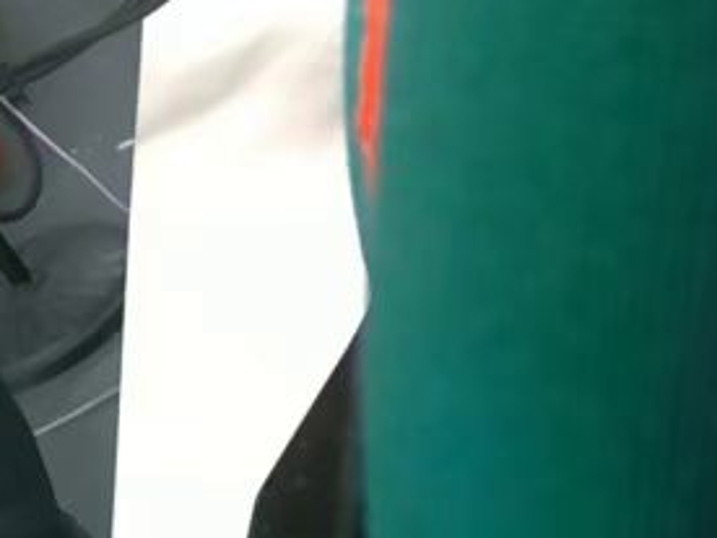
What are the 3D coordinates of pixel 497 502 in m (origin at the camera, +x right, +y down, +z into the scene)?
(0.007, 0.012, 0.055)

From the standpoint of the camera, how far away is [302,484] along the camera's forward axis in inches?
2.79

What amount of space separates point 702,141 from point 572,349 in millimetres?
13

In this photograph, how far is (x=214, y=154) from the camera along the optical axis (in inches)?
15.25

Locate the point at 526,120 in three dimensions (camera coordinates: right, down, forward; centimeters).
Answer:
(0.9, -0.8, 5.3)

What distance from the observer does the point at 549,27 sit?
5.2cm

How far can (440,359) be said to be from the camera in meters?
0.057

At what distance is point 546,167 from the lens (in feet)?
0.170

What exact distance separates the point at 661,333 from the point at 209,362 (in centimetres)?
27.0

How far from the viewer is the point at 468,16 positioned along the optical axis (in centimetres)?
5.5

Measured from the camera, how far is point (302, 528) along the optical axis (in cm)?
6.8

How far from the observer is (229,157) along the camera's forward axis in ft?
1.255

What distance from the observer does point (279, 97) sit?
40.1 cm

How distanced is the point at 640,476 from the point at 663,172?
16mm

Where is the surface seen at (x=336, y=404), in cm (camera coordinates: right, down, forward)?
(-0.1, 1.0, 7.7)

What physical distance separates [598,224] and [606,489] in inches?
0.54
